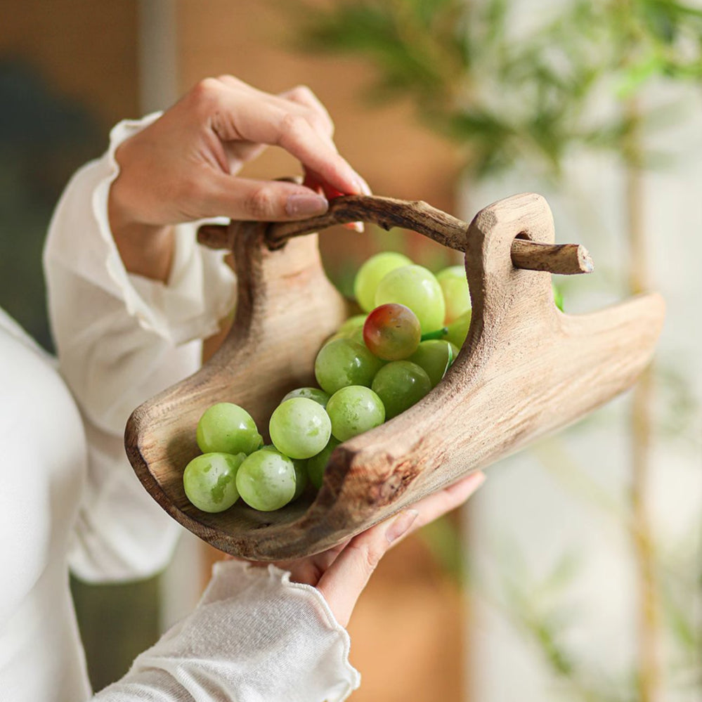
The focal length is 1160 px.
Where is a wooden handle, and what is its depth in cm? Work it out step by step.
Location: (408, 221)
Endpoints: (203, 226), (585, 249)
Span in the image = √((585 − 203)² + (249 − 226)²) = 383 px
Actual span ≈ 13.5 cm
Distance = focal length × actual span ÷ span in the image = 1160 × 13.5 ÷ 383 = 40.9 cm
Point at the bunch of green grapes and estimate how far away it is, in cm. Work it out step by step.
Location: (343, 393)
Endpoints: (200, 508), (464, 277)
Span in the image = √((464 − 200)² + (508 − 277)²) = 351 px
Actual span ≈ 12.6 cm
Distance = focal length × actual span ÷ span in the image = 1160 × 12.6 ÷ 351 = 41.6 cm
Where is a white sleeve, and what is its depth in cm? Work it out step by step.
Location: (124, 357)
Endpoints: (121, 578), (124, 121)
Span in the image = √((124 − 121)² + (578 − 121)²) = 457 px
Actual span ≈ 21.9 cm
Distance = focal length × actual span ÷ span in the image = 1160 × 21.9 ÷ 457 = 55.6 cm
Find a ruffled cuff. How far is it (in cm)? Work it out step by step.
Location: (108, 271)
Endpoints: (68, 187), (216, 330)
Span in the image = √((216 − 68)² + (330 − 187)²) = 206 px
Actual span ≈ 9.5 cm
Distance = focal length × actual span ÷ span in the image = 1160 × 9.5 ÷ 206 = 53.5 cm
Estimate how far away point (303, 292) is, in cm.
48.2
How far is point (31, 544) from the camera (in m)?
0.446
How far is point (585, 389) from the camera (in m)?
0.448
